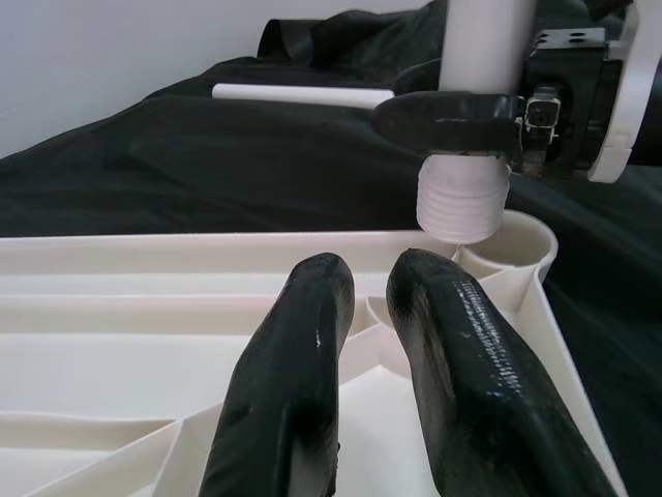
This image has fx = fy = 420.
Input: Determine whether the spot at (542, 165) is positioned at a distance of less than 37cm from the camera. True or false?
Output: True.
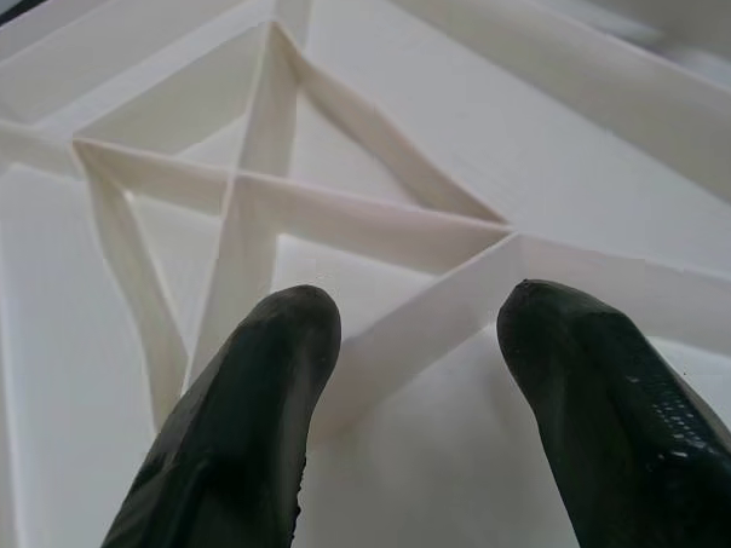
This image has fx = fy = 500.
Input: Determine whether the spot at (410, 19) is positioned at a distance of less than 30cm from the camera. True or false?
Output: True.
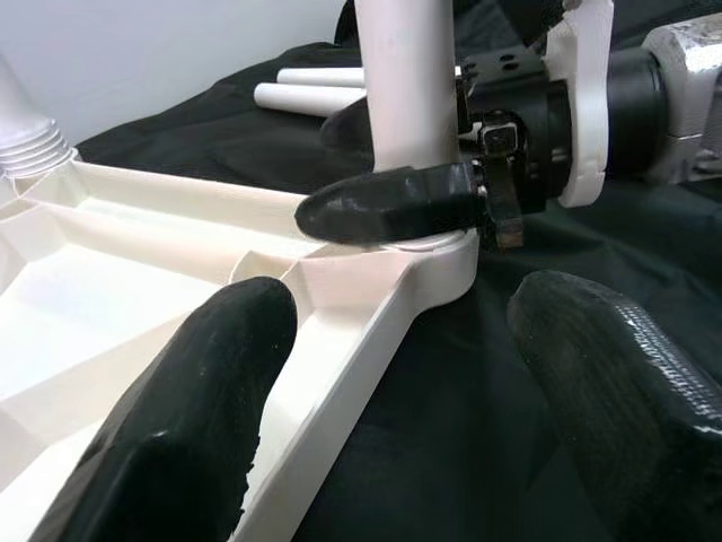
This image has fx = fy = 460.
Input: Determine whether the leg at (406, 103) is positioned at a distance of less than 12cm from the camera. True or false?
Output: False.
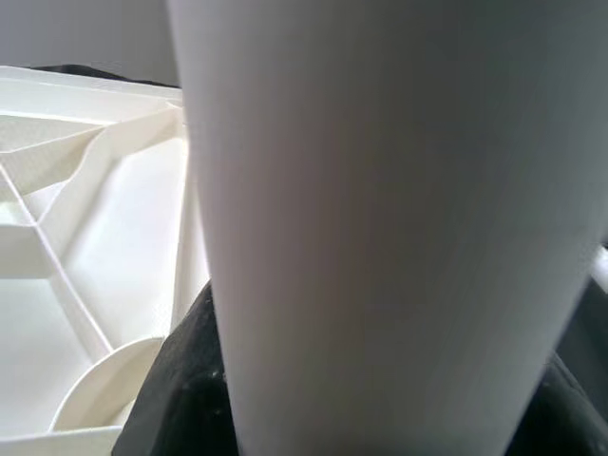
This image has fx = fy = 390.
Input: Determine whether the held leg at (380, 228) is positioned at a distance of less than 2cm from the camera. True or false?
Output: False.
